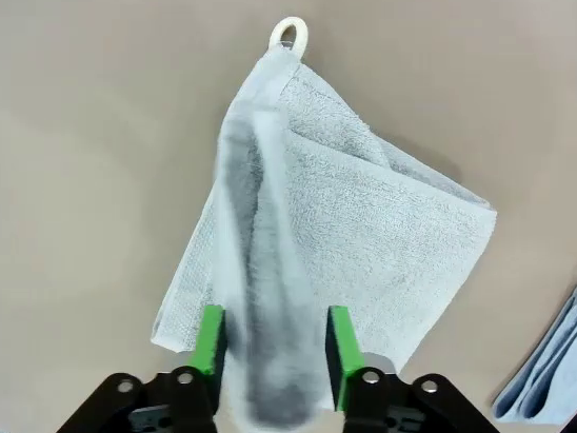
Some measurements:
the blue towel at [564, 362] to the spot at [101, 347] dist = 16.6 in.
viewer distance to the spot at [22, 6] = 6.0 in.
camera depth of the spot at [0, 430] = 10.5 in.
